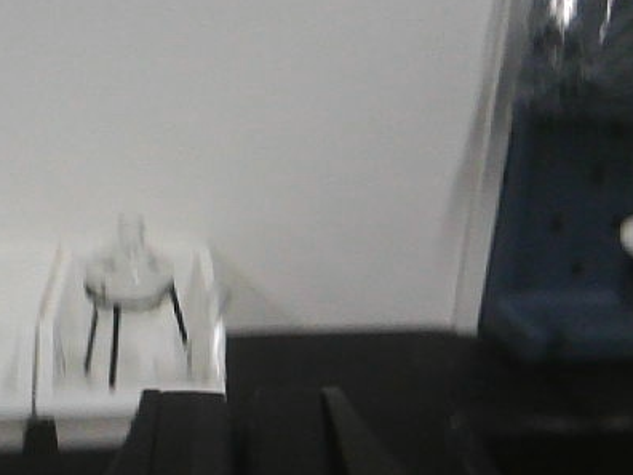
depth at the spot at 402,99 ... 0.817 m
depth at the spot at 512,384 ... 0.834 m
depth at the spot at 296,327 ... 0.897 m
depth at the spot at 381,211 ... 0.862 m
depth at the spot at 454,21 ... 0.799 m
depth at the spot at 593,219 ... 0.885 m
